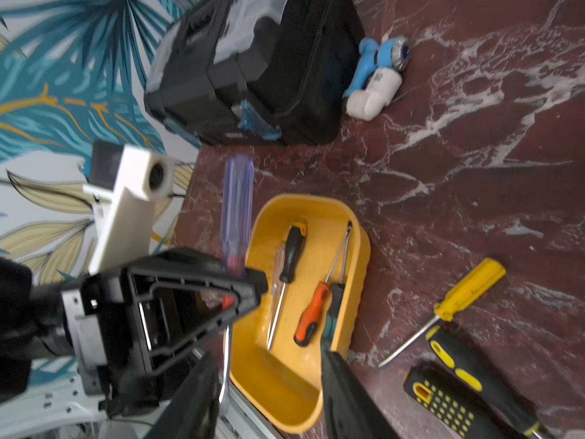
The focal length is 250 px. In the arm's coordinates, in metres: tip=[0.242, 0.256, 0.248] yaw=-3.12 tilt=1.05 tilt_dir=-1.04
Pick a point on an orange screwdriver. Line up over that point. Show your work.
Orange screwdriver: pixel (309, 320)
Spot straight below the gripper: (417, 346)
Error right in the image ≈ -0.113 m
Error up in the image ≈ 0.025 m
Image right, in the arm's axes = (cos(yaw), sin(yaw)) = (cos(-3.12), sin(-3.12)) = (-1.000, -0.022)
Image up, in the arm's axes = (-sin(yaw), cos(yaw)) = (0.022, -1.000)
Move = error right * image right + error up * image up = -0.113 * (-1.000, -0.022) + 0.025 * (0.022, -1.000) = (0.114, -0.023) m
New position = tip + move = (0.242, 0.256) + (0.114, -0.023) = (0.356, 0.233) m
Length of the move = sqrt(0.114^2 + (-0.023)^2) = 0.116 m
Lined up before the move (within 0.02 m)? 0.116 >= 0.02, so no
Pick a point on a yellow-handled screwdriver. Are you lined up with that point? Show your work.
Yellow-handled screwdriver: pixel (488, 271)
Spot straight below the gripper: (417, 346)
Error right in the image ≈ 0.073 m
Error up in the image ≈ 0.059 m
Image right, in the arm's axes = (cos(yaw), sin(yaw)) = (cos(-3.12), sin(-3.12)) = (-1.000, -0.022)
Image up, in the arm's axes = (-sin(yaw), cos(yaw)) = (0.022, -1.000)
Move = error right * image right + error up * image up = 0.073 * (-1.000, -0.022) + 0.059 * (0.022, -1.000) = (-0.072, -0.061) m
New position = tip + move = (0.242, 0.256) + (-0.072, -0.061) = (0.170, 0.195) m
Length of the move = sqrt((-0.072)^2 + (-0.061)^2) = 0.094 m
Lined up (within 0.02 m)? 0.094 >= 0.02, so no
